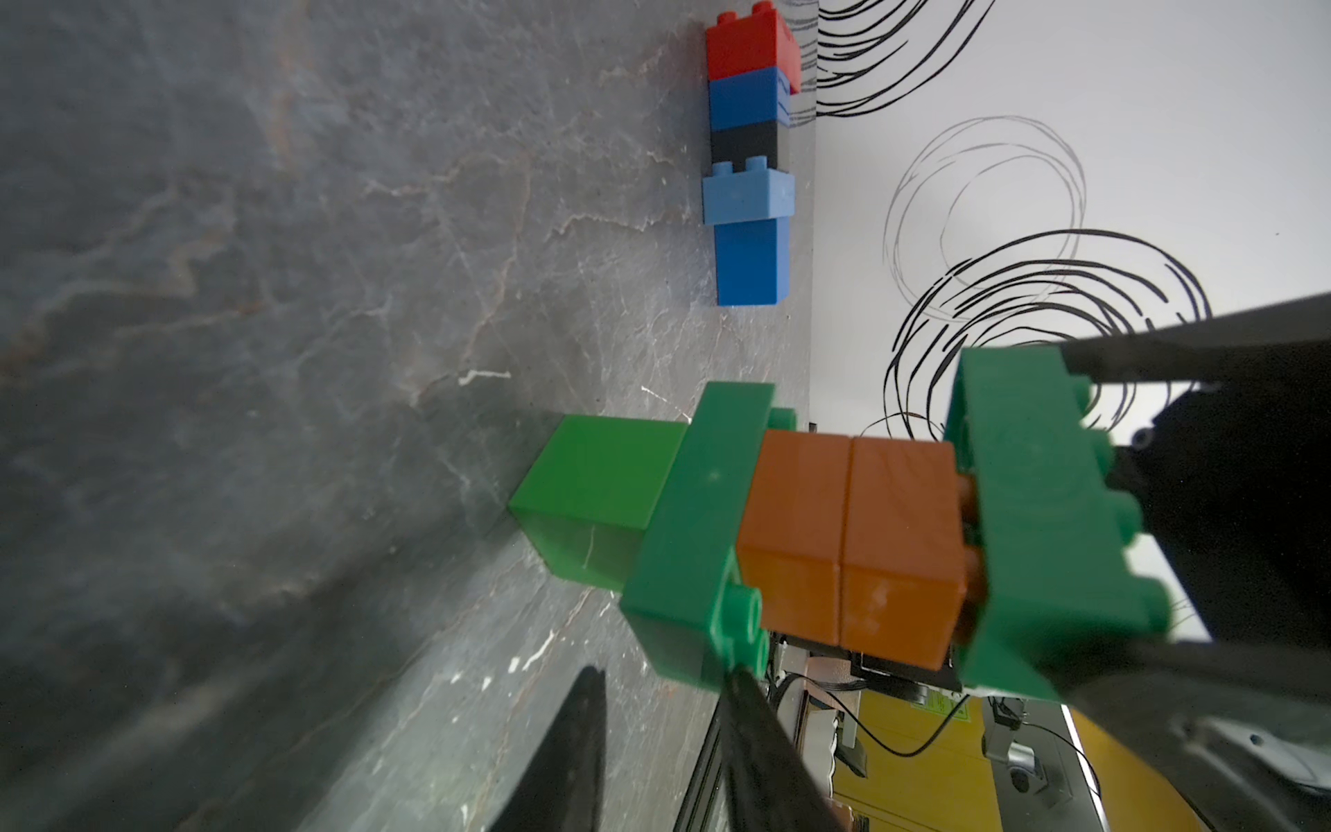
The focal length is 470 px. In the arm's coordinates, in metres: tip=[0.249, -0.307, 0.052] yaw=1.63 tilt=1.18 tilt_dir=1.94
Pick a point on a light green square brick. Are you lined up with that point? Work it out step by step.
Light green square brick: pixel (599, 482)
Where the gripper would land if lowered vertically: (661, 684)
Gap right in the picture ≈ 0.014 m (as if seen from straight overhead; perspective puts the point's pixel left of the landing spot)
Gap up in the picture ≈ 0.033 m
Picture right, in the arm's axes = (cos(yaw), sin(yaw)) = (cos(1.63), sin(1.63)) = (-0.059, 0.998)
Picture up, in the arm's axes = (-sin(yaw), cos(yaw)) = (-0.998, -0.059)
Move = gap right × picture right + gap up × picture up = 0.014 × (-0.059, 0.998) + 0.033 × (-0.998, -0.059) = (-0.034, 0.012) m
Goal = tip + move = (0.249, -0.307) + (-0.034, 0.012) = (0.215, -0.295) m
Length of the move = √((-0.034)² + 0.012²) = 0.036 m
Lined up (within 0.02 m)? 0.036 ≥ 0.02, so no
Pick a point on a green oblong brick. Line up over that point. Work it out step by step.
Green oblong brick: pixel (691, 532)
Where the gripper would land if lowered vertically: (661, 684)
Gap right in the picture ≈ 0.007 m
Gap up in the picture ≈ 0.029 m
Picture right, in the arm's axes = (cos(yaw), sin(yaw)) = (cos(1.63), sin(1.63)) = (-0.059, 0.998)
Picture up, in the arm's axes = (-sin(yaw), cos(yaw)) = (-0.998, -0.059)
Move = gap right × picture right + gap up × picture up = 0.007 × (-0.059, 0.998) + 0.029 × (-0.998, -0.059) = (-0.029, 0.005) m
Goal = tip + move = (0.249, -0.307) + (-0.029, 0.005) = (0.220, -0.302) m
Length of the move = √((-0.029)² + 0.005²) = 0.029 m
Already lined up (within 0.02 m)? 0.029 ≥ 0.02, so no
